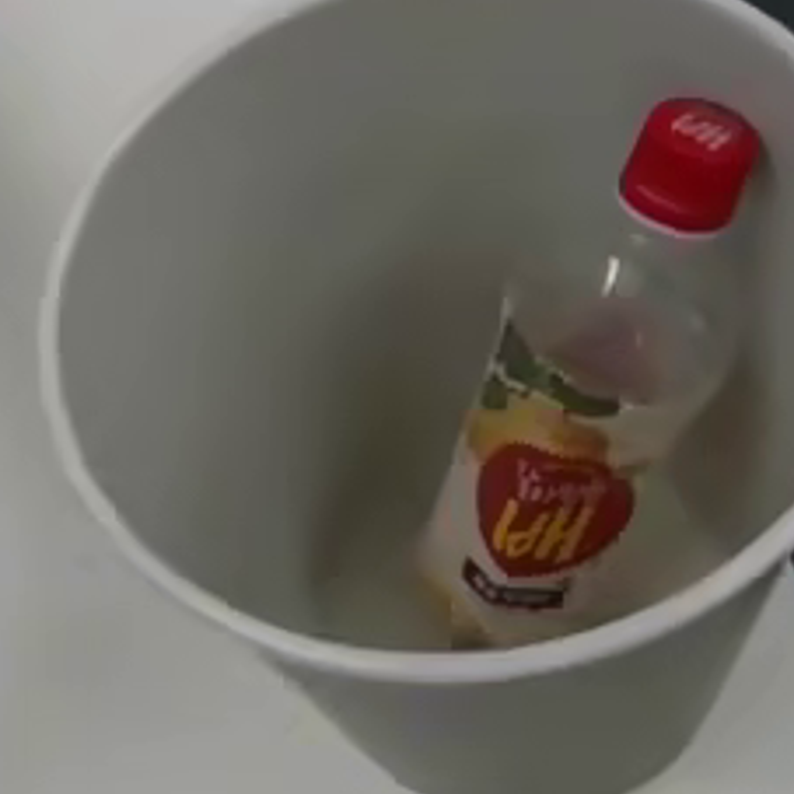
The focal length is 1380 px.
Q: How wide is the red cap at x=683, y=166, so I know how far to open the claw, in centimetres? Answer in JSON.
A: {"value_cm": 2.9}
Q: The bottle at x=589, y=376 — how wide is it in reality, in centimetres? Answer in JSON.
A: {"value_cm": 5.8}
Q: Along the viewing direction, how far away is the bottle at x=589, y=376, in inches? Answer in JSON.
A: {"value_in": 15.1}
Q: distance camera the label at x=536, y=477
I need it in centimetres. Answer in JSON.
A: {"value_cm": 40.8}
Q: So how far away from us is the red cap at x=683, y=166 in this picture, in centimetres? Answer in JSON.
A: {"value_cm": 35.4}
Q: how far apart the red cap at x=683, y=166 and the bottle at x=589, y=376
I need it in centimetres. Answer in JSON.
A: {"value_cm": 6.3}
